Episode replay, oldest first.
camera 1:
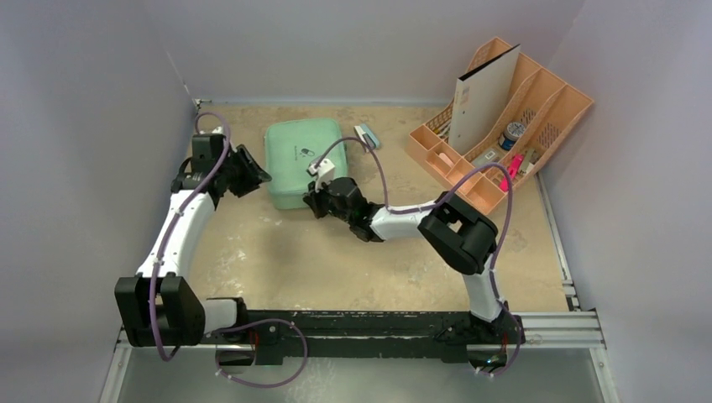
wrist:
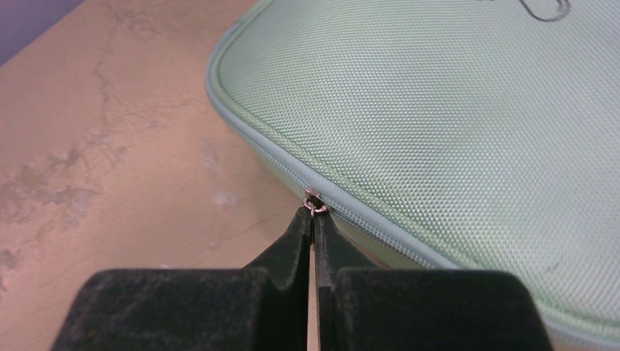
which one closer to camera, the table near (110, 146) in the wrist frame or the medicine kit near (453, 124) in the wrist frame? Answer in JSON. {"result": "medicine kit"}
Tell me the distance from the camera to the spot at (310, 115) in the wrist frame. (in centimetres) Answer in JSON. {"result_cm": 14.0}
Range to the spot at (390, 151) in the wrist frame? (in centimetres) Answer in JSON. {"result_cm": 12.7}
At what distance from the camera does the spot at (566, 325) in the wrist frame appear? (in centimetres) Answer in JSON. {"result_cm": 9.9}
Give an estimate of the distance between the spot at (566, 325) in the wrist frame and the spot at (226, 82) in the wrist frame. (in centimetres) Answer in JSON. {"result_cm": 16.8}
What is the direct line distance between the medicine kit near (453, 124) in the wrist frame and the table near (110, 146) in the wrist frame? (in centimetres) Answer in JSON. {"result_cm": 28.5}
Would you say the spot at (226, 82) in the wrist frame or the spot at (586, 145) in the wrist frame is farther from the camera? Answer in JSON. {"result": "spot at (226, 82) in the wrist frame"}
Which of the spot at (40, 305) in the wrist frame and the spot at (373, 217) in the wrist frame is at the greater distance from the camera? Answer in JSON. {"result": "spot at (40, 305) in the wrist frame"}
